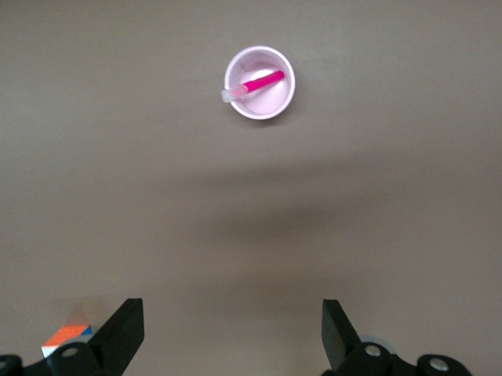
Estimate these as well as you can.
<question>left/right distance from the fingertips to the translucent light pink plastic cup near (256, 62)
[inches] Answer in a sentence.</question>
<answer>The lateral move that lines the hand up with the translucent light pink plastic cup near (256, 62) is 0.6 in right.</answer>
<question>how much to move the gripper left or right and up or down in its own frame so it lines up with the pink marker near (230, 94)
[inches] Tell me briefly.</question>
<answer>Move 0.8 in left and 6.6 in up.</answer>
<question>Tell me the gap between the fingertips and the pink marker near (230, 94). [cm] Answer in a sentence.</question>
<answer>The pink marker near (230, 94) lies roughly 29.8 cm from the fingertips.</answer>
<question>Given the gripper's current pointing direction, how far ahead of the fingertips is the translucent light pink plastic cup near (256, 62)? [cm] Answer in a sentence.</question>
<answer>Depth-wise, along the approach, the translucent light pink plastic cup near (256, 62) lies in front of the fingers by 29.1 cm.</answer>
